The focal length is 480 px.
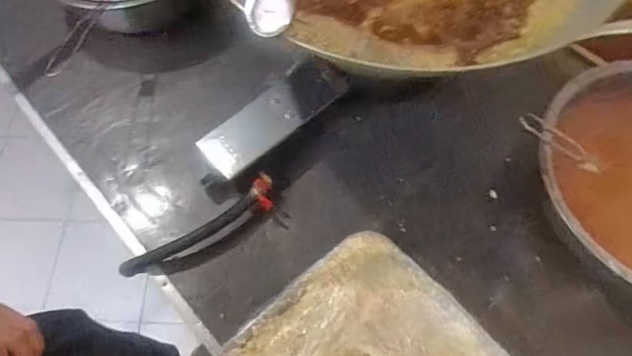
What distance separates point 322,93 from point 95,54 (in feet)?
1.363

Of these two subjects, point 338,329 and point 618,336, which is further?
point 618,336

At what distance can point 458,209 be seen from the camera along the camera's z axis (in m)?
0.731

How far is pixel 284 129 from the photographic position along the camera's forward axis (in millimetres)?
709

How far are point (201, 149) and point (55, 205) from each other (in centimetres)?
106.6

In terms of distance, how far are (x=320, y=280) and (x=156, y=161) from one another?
0.327 m

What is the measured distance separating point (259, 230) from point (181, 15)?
0.377 m

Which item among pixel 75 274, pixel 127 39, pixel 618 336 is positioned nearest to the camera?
pixel 618 336

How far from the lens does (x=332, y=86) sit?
72.6 cm

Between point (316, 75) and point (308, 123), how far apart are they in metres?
0.080

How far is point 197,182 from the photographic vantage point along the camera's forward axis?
0.719 metres

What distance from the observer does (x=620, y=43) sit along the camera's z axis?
2.604 ft

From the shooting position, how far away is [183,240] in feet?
2.199

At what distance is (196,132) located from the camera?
749mm

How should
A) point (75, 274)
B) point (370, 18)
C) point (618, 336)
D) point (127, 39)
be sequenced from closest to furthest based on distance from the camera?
point (370, 18)
point (618, 336)
point (127, 39)
point (75, 274)

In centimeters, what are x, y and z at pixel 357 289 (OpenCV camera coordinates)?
(5.0, 13.4, 59.8)

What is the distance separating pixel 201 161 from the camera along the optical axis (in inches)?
27.87

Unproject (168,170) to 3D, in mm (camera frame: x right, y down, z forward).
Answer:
(-230, -13, 734)

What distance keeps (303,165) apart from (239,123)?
11.3cm

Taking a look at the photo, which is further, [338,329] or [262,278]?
[262,278]

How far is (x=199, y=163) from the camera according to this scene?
711 mm

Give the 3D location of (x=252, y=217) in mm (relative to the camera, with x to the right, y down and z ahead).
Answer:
(-96, 57, 712)

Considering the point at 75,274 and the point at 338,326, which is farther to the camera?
the point at 75,274
